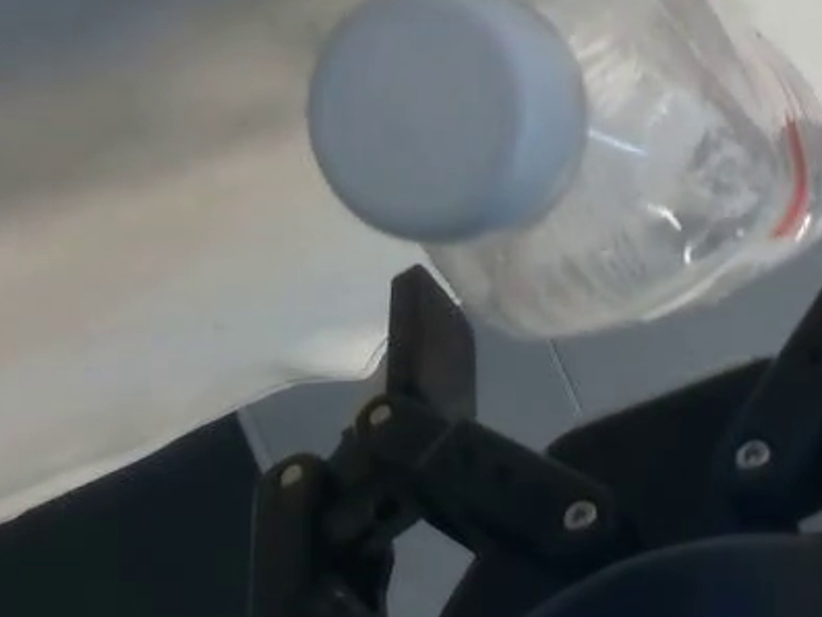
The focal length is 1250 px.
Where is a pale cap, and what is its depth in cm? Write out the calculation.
Location: (444, 110)
Endpoints: (307, 112), (586, 112)
Apparent size = 586 - 307 = 279 px
True size ≈ 3.5 cm
Distance = focal length · true size / apparent size = 1250 · 3.5 / 279 = 15.7 cm
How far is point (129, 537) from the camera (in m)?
1.28
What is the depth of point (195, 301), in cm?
40.0
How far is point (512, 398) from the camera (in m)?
1.37
